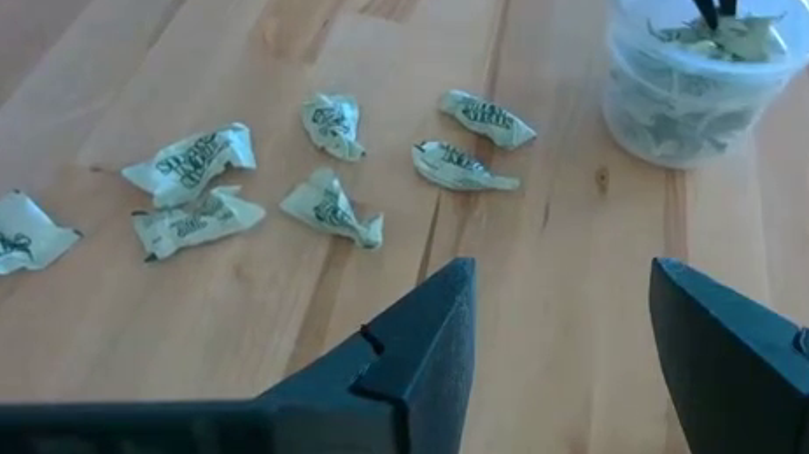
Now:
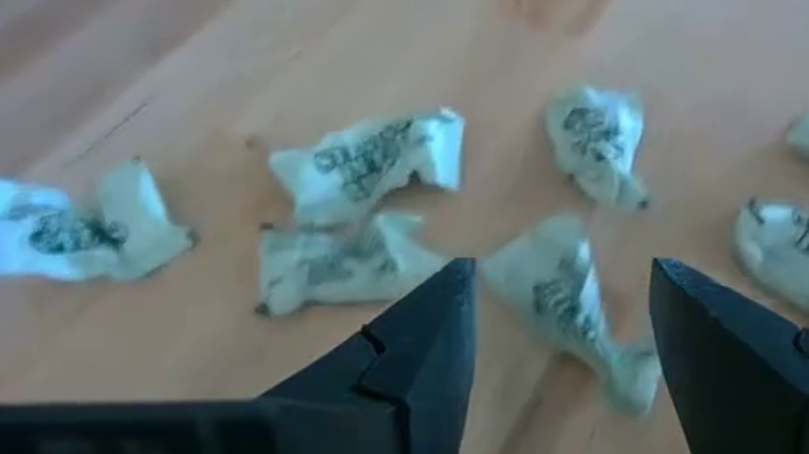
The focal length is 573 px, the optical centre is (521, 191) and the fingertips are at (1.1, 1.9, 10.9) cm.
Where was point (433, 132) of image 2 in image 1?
[232, 137]
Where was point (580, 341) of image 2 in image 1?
[344, 227]
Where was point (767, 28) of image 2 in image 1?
[423, 44]
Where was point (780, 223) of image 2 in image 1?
[433, 150]
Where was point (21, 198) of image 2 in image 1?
out of view
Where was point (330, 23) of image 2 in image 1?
[128, 76]
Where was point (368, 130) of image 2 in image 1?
[186, 144]
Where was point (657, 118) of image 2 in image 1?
[366, 106]
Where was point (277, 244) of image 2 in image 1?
[150, 220]
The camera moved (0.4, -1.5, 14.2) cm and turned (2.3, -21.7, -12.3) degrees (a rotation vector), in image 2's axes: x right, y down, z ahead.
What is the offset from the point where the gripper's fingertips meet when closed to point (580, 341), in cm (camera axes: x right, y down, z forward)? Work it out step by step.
Match in image 1: (344, 227)
Lens distortion: small
Without the rotation = (344, 227) rotated by (-2.3, 21.7, 12.3) degrees = (559, 234)
Parallax in y = 234 - 341 = -107 px
Pixels from centre = 234 - 191 = 43 px
Depth = (focal length * move down - pixels from centre * move ahead) / parallax = (573 * (-1.5) - 43 * 14.2) / (-107) = (-859.5 - 610.6) / (-107) = -1470.1 / (-107) = 13.7 cm
Right of the camera = (x - centre x) * depth / focal length = (580 - 521) * 13.7 / 573 = 1.4 cm
Down from the camera = (y - centre y) * depth / focal length = (341 - 191) * 13.7 / 573 = 3.6 cm
From the fingertips = (right, down, depth) - fingertips = (1.4, 3.6, 13.7) - (1.1, 1.9, 10.9) = (0.3, 1.7, 2.8) cm
Is that point where the fingertips would close? no
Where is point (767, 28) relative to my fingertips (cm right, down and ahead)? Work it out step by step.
Match in image 1: (423, 44)
Lens distortion: small
Without the rotation = (423, 44) rotated by (-2.3, 21.7, 12.3) degrees = (673, 72)
Parallax in x = 673 - 767 = -94 px
Pixels from centre = 673 - 521 = 152 px
Depth = (focal length * move right - pixels from centre * move ahead) / parallax = (573 * 0.4 - 152 * 14.2) / (-94) = (229.2 - 2158.4) / (-94) = -1929.2 / (-94) = 20.5 cm
Right of the camera = (x - centre x) * depth / focal length = (767 - 521) * 20.5 / 573 = 8.8 cm
Down from the camera = (y - centre y) * depth / focal length = (28 - 191) * 20.5 / 573 = -5.8 cm
From the fingertips = (right, down, depth) - fingertips = (8.8, -5.8, 20.5) - (1.1, 1.9, 10.9) = (7.7, -7.7, 9.6) cm
Is that point where the fingertips would close? no
